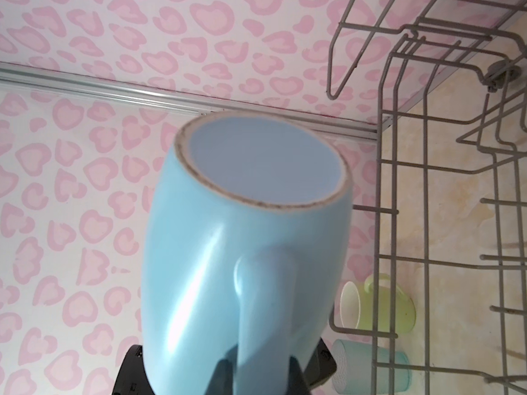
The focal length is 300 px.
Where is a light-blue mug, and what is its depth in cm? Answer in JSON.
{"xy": [252, 206], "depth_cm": 7.3}
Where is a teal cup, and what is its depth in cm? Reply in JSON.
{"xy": [351, 378], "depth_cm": 48.1}
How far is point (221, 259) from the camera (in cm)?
7.8
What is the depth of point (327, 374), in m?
0.206
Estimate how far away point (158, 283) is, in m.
0.095
